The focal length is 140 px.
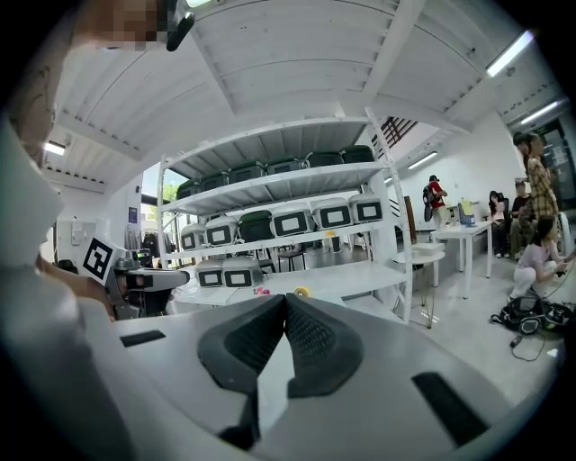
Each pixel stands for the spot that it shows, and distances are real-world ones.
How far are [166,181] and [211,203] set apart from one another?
19.818 ft

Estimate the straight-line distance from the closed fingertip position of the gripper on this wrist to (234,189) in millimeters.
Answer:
942

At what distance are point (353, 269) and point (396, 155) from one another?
419.2cm

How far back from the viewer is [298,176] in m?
0.874

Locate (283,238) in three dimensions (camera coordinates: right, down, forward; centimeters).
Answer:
(-3.6, 6.3, 87.3)

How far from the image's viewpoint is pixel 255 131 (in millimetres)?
925

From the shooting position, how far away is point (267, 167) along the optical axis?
3.452 ft

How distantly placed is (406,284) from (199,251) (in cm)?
160.9

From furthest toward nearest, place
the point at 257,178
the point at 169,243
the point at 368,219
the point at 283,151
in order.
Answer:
the point at 169,243 → the point at 283,151 → the point at 368,219 → the point at 257,178

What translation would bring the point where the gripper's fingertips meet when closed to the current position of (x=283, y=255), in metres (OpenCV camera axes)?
(-0.088, 0.412, 2.208)

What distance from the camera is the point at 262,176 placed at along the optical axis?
1.041 m

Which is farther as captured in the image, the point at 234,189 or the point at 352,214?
the point at 352,214

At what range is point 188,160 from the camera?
1.051m

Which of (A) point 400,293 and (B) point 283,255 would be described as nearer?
(A) point 400,293

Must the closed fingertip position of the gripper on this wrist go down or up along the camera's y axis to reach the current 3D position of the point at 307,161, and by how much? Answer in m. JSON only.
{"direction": "up", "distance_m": 0.581}

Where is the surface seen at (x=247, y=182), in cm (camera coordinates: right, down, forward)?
(-28.7, -31.8, 89.2)

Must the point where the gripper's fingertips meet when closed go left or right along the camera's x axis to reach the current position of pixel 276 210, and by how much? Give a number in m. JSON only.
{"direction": "left", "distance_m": 0.091}

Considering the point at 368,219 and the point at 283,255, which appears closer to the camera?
the point at 368,219

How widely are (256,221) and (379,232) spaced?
1.206 meters

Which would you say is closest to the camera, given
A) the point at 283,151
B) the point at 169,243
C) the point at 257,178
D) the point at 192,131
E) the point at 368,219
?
the point at 257,178

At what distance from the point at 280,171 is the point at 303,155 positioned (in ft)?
1.888

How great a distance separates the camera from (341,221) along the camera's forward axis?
1026 millimetres

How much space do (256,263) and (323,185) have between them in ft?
3.128

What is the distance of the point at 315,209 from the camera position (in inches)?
41.77

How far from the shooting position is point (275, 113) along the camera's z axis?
153.2 cm

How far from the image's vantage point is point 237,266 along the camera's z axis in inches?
43.22

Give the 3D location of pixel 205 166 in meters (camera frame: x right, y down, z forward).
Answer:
(-0.892, -0.663, 1.242)
